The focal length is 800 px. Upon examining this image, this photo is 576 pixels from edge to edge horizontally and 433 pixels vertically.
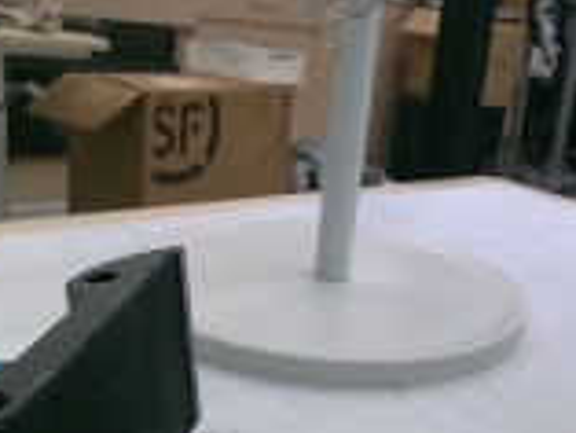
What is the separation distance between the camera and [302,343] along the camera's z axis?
0.343m

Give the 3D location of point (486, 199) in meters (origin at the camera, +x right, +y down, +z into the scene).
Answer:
(0.173, -0.015, 0.680)

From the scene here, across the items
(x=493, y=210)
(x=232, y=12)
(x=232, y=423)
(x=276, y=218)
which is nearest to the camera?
(x=232, y=423)

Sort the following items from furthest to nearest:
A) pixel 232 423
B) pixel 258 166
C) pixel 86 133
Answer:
1. pixel 258 166
2. pixel 86 133
3. pixel 232 423

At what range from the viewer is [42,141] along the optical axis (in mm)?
2807

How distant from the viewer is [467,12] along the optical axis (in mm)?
1477

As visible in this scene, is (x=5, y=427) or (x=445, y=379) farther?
(x=445, y=379)

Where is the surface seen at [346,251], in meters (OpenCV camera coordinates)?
(0.032, 0.018, 0.421)

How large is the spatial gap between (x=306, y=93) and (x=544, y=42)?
1241 mm

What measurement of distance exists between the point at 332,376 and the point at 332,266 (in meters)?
0.099

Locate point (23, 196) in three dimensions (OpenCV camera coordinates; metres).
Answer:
(-0.847, -0.062, 2.811)

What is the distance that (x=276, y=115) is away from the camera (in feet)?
7.263

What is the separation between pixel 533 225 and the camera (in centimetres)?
61.4

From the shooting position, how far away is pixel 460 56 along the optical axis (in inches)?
59.06

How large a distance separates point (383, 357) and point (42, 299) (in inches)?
6.67

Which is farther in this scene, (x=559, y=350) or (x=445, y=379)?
(x=559, y=350)

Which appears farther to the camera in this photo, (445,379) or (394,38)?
(394,38)

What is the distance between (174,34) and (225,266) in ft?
8.554

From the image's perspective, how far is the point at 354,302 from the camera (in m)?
0.396

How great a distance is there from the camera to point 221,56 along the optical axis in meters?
2.209

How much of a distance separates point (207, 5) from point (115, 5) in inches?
13.77

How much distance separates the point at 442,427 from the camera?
0.303 m

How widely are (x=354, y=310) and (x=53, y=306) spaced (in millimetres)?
139
